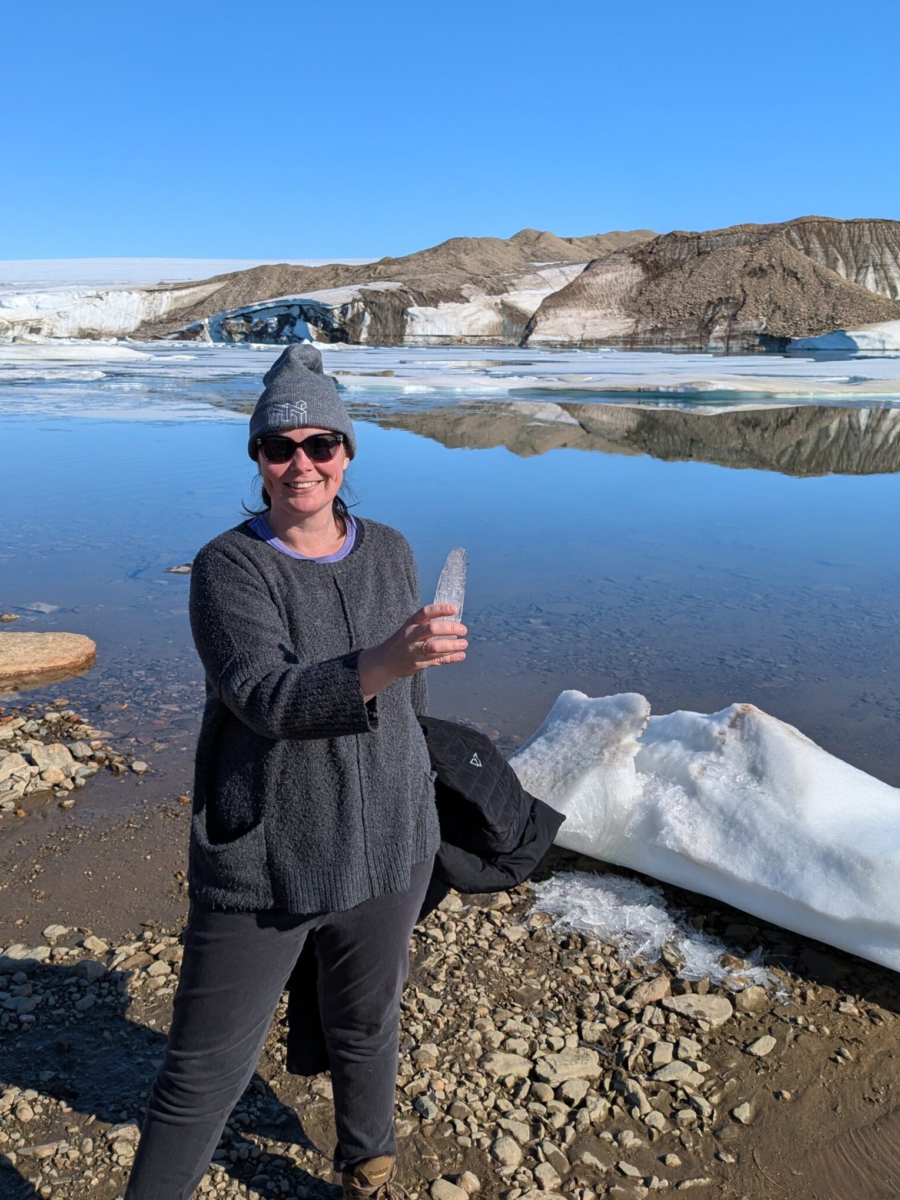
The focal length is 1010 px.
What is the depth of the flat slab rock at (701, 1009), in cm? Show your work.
Endpoints: (665, 997), (726, 1021)
True size: about 16.7 cm
Size in pixels = sqrt((726 - 665)^2 + (1021 - 997)^2) = 66 px
Depth = focal length * true size / size in pixels = 1010 * 16.7 / 66 = 255.6 cm
